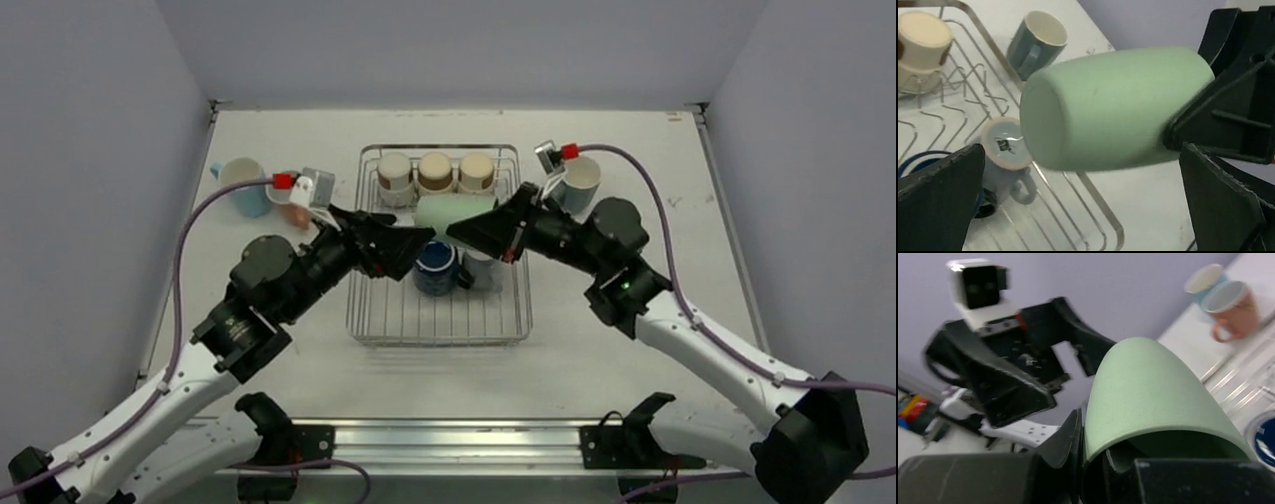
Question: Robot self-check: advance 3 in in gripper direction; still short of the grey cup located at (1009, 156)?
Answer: yep

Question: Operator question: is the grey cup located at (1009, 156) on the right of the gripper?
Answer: nope

